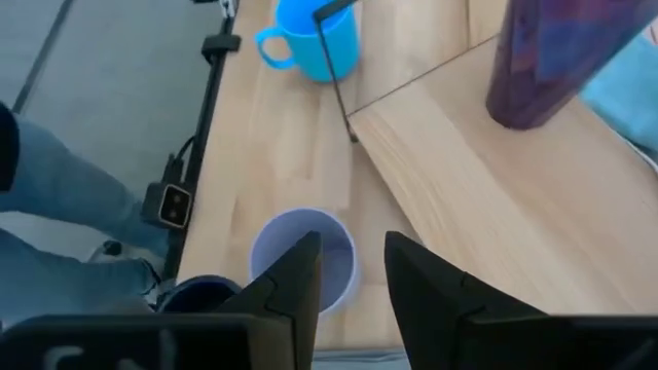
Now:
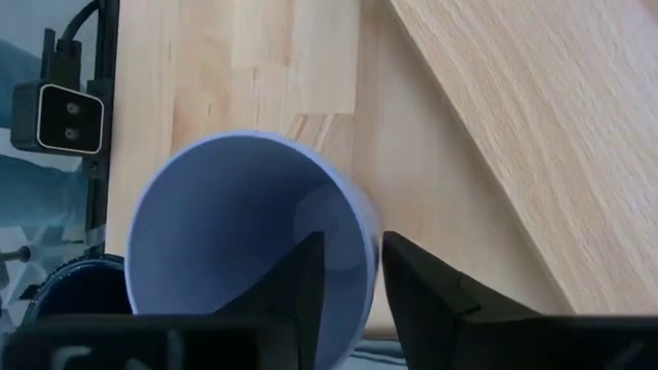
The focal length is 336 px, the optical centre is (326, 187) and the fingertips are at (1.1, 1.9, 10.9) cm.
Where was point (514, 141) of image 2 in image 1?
[433, 230]
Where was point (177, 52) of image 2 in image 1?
[241, 167]
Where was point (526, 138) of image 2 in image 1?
[439, 230]
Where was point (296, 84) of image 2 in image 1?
[313, 190]
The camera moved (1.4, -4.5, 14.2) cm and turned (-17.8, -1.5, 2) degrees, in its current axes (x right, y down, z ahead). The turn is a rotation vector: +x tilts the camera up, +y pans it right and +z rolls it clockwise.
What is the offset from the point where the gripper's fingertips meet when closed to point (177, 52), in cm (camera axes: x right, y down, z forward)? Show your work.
Match in image 1: (241, 167)
Lens distortion: small
With the camera's turn undone = (241, 167) rotated by (17.8, 1.5, -2) degrees = (242, 60)
Parallax in x = 242 − 177 = 65 px
Pixels from centre = 242 − 326 = -84 px
Depth = (focal length × move right − pixels from centre × move ahead) ÷ parallax = (336 × 1.4 − (-84) × 14.2) ÷ 65 = (470.4 − (-1192.8)) ÷ 65 = 1663.2 ÷ 65 = 25.6 cm
Right of the camera ≈ -11.5 cm
Down from the camera ≈ -10.3 cm
Offset = (right, down, depth) − fingertips = (-11.5, -10.3, 25.6) − (1.1, 1.9, 10.9) = (-12.6, -12.2, 14.7) cm
Between the fingers? no
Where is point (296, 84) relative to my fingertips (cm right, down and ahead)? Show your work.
Match in image 1: (313, 190)
Lens distortion: small
With the camera's turn undone = (313, 190) rotated by (17.8, 1.5, -2) degrees = (320, 83)
Parallax in x = 320 − 296 = 24 px
Pixels from centre = 320 − 326 = -6 px
Depth = (focal length × move right − pixels from centre × move ahead) ÷ parallax = (336 × 1.4 − (-6) × 14.2) ÷ 24 = (470.4 − (-85.2)) ÷ 24 = 555.6 ÷ 24 = 23.2 cm
Right of the camera = (x − centre x) × depth ÷ focal length = (296 − 326) × 23.2 ÷ 336 = -2.1 cm
Down from the camera = (y − centre y) × depth ÷ focal length = (84 − 187) × 23.2 ÷ 336 = -7.1 cm
Offset = (right, down, depth) − fingertips = (-2.1, -7.1, 23.2) − (1.1, 1.9, 10.9) = (-3.2, -9.0, 12.3) cm
Between the fingers? no
